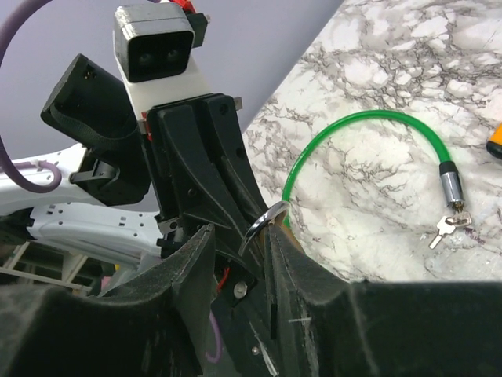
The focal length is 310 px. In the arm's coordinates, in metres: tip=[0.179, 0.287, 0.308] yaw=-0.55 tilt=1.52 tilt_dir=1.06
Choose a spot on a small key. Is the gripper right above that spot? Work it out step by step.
Small key: pixel (447, 227)
Spot straight below the gripper: (429, 329)
Gap right in the picture ≈ 0.054 m
Gap up in the picture ≈ 0.103 m
Picture right, in the arm's axes = (cos(yaw), sin(yaw)) = (cos(-0.55), sin(-0.55)) = (0.853, -0.523)
Picture up, in the arm's axes = (-sin(yaw), cos(yaw)) = (0.523, 0.853)
Move = gap right × picture right + gap up × picture up = 0.054 × (0.853, -0.523) + 0.103 × (0.523, 0.853) = (0.100, 0.060) m
Target = tip + move = (0.179, 0.287) + (0.100, 0.060) = (0.279, 0.347) m
Length of the move = √(0.100² + 0.060²) = 0.117 m
Lined up (within 0.02 m)? 0.117 ≥ 0.02, so no
